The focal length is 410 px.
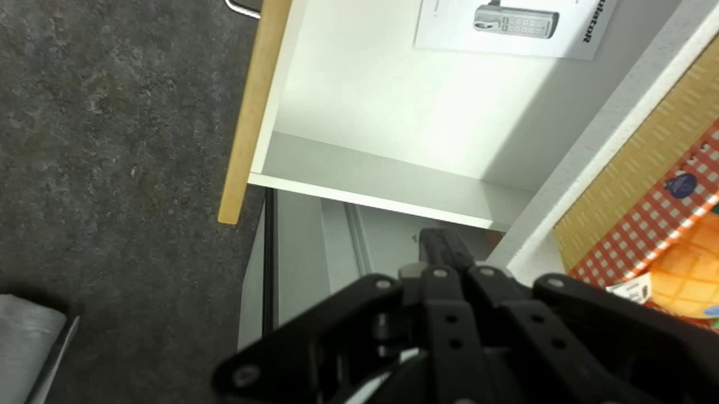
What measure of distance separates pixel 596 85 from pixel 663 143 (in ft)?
0.651

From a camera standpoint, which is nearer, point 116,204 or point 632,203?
point 632,203

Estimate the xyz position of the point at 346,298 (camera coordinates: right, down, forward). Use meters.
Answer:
(-0.004, 0.027, 0.114)

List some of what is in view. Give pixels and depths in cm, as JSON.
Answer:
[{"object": "printed sheet", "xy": [460, 40], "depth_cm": 43.3}]

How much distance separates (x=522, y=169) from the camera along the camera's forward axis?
562 millimetres

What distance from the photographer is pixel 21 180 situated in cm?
127.1

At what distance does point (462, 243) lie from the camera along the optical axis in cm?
15.2

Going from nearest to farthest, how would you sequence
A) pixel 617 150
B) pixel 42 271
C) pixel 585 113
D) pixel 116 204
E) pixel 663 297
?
pixel 663 297 < pixel 617 150 < pixel 585 113 < pixel 116 204 < pixel 42 271

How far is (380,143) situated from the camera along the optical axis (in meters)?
0.504

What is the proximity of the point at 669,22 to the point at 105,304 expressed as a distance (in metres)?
1.926

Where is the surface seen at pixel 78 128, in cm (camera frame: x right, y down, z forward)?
(-81.9, -21.5, 119.8)

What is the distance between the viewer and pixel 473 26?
42.5 cm

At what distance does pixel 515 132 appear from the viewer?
0.524 meters

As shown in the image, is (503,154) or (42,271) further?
(42,271)

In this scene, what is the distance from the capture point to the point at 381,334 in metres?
0.122

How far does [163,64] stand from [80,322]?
1.216 meters

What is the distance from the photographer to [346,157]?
1.592 ft

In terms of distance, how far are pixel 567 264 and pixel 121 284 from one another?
168.5 cm
